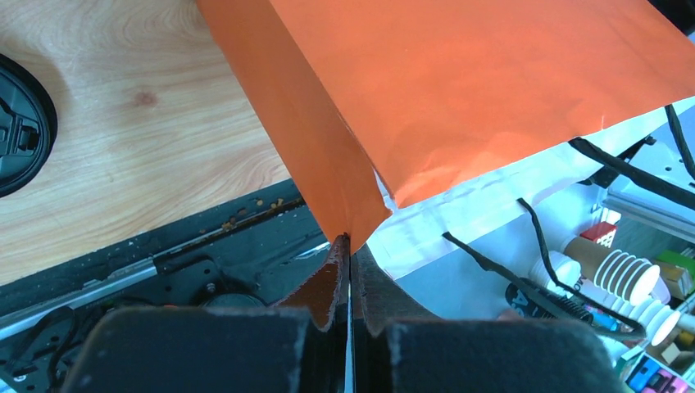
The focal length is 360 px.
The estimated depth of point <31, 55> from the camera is 24.8 cm.
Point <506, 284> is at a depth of 73.4 cm.
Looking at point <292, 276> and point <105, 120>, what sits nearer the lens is point <105, 120>.
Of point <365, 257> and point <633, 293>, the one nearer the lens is point <365, 257>.
